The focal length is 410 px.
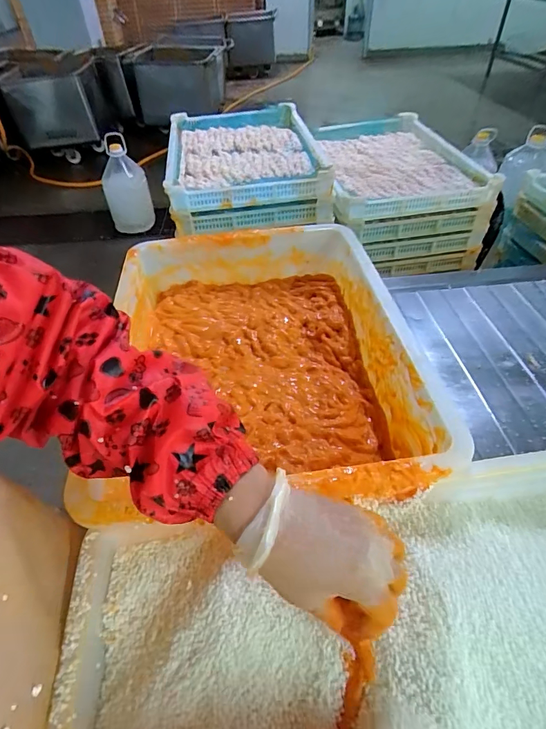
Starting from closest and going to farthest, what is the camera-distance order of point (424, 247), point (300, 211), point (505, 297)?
point (505, 297)
point (300, 211)
point (424, 247)

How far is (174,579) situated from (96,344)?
0.223m

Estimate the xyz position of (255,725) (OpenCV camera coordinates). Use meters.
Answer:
(-0.013, 0.266, 0.299)

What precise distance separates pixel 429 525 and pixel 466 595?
0.070m

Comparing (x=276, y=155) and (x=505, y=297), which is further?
(x=276, y=155)

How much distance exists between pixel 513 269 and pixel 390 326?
1.785ft

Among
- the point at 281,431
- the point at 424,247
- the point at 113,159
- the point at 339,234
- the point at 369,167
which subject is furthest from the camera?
the point at 113,159

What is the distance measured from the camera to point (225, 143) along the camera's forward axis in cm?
117.9

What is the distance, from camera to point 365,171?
1185 mm

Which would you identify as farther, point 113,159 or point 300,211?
point 113,159

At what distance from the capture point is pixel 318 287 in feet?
2.394

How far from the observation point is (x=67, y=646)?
11.84 inches

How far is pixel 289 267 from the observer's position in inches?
29.37

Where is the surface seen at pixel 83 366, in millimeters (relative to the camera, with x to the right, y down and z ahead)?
(-130, 2, 279)

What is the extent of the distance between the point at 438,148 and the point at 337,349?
40.31 inches

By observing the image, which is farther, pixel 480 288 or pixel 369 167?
pixel 369 167

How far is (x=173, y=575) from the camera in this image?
366 mm

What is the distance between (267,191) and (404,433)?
2.161 feet

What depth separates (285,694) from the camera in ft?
1.028

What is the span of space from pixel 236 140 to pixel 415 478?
1.160 metres

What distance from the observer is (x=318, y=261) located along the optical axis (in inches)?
29.00

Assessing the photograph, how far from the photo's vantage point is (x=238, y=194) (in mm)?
916

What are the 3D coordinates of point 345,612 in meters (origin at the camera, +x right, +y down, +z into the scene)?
(0.056, 0.190, 0.312)
